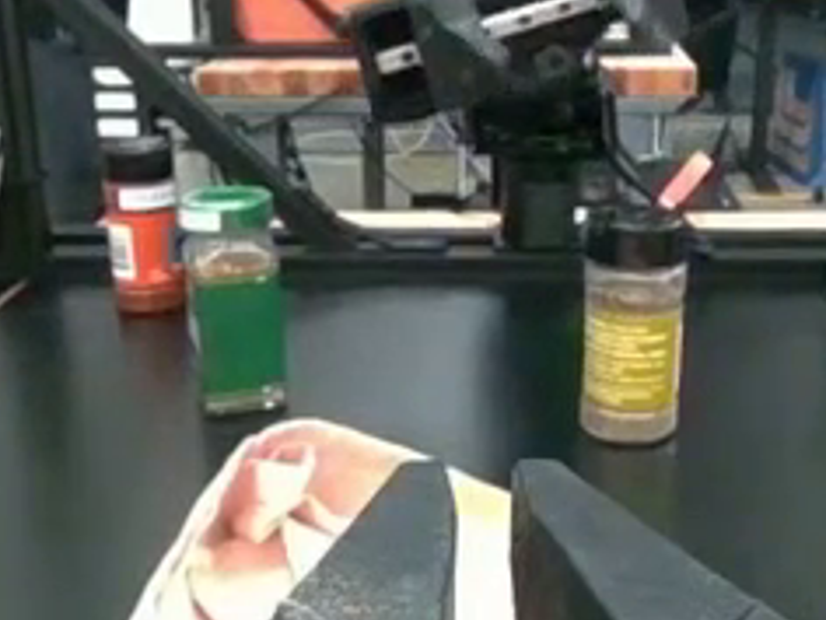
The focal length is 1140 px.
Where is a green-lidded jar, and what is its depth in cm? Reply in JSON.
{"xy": [232, 257], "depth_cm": 54.7}
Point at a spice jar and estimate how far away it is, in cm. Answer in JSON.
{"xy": [635, 239], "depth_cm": 50.3}
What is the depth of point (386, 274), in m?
0.790
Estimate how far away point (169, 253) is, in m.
0.711
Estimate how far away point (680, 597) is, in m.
0.076
